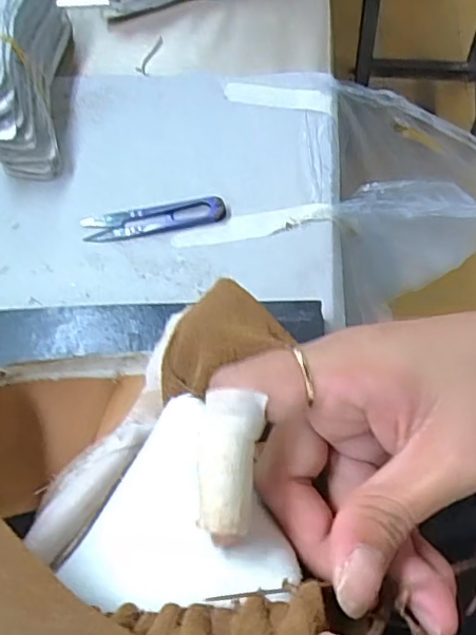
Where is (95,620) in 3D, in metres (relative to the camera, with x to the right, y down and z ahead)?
(-0.035, 0.075, 0.143)

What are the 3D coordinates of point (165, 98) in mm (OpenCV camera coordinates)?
(-58, -175, 485)

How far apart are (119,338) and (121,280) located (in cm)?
6.2

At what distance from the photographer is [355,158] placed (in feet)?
1.87

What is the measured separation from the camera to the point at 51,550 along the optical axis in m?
0.20

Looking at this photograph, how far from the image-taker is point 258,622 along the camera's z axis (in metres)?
0.14

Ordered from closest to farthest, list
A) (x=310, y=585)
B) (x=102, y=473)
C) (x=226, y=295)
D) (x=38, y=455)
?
(x=310, y=585), (x=102, y=473), (x=226, y=295), (x=38, y=455)

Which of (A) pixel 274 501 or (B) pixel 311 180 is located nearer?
(A) pixel 274 501

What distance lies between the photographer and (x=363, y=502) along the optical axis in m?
0.17

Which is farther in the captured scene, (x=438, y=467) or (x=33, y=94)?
(x=33, y=94)

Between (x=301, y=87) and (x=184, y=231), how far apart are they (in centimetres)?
15.7

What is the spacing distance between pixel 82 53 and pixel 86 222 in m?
0.18

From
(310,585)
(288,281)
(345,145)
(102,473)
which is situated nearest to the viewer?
(310,585)

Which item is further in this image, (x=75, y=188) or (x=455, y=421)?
(x=75, y=188)

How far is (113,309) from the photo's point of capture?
0.38m

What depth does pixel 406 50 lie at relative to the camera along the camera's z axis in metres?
1.56

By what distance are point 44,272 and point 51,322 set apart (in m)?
0.06

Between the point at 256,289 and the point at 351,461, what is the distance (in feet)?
0.74

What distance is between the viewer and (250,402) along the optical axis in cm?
16.0

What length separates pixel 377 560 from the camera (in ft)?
0.53

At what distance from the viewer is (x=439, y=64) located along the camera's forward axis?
1.30 metres

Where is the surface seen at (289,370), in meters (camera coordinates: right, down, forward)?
(0.015, 0.015, 0.165)

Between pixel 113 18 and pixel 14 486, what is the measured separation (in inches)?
16.13
